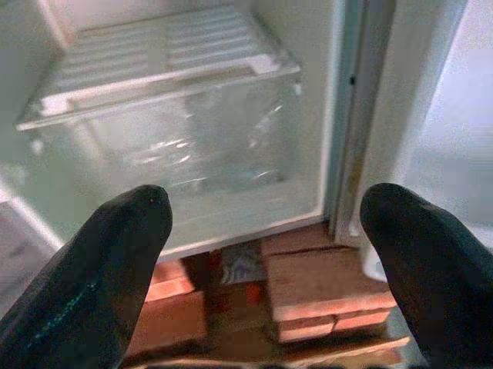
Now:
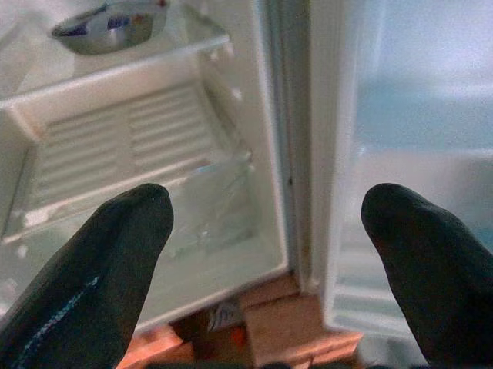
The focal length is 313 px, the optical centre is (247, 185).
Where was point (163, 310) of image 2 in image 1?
[180, 243]
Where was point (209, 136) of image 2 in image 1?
[254, 44]
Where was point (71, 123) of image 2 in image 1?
[103, 30]
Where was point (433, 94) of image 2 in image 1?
out of view
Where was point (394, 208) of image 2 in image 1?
on the gripper
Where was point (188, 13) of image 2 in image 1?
out of view
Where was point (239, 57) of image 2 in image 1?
out of view
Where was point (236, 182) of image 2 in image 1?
[277, 106]
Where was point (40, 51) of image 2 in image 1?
out of view
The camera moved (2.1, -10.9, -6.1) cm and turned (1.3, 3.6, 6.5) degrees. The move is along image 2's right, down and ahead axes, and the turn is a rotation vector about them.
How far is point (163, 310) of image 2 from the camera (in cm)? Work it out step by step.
Same point in image 1: (180, 243)
Lens distortion: small
Without the rotation = (180, 243) rotated by (-1.3, -3.6, -6.5) degrees = (166, 260)
Parallax in y = 260 - 310 = -50 px
Pixels from centre = 260 - 185 = 75 px
Depth = (focal length * move down - pixels from centre * move ahead) / parallax = (313 * (-10.9) - 75 * (-6.1)) / (-50) = (-3411.7 - (-457.5)) / (-50) = -2954.2 / (-50) = 59.1 cm
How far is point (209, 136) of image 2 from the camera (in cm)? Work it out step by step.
Same point in image 1: (254, 44)
Lens distortion: small
Without the rotation = (254, 44) rotated by (-1.3, -3.6, -6.5) degrees = (219, 53)
Parallax in y = 53 - 136 = -83 px
Pixels from centre = 53 - 185 = -132 px
Depth = (focal length * move down - pixels from centre * move ahead) / parallax = (313 * (-10.9) - (-132) * (-6.1)) / (-83) = (-3411.7 - 805.2) / (-83) = -4216.9 / (-83) = 50.8 cm
